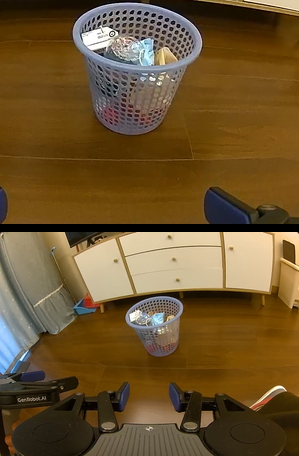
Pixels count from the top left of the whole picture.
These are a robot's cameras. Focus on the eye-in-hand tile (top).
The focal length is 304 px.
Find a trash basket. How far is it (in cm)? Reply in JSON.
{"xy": [138, 73], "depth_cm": 49.1}
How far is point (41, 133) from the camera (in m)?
0.635
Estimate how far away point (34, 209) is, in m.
0.511
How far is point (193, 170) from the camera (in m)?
0.582
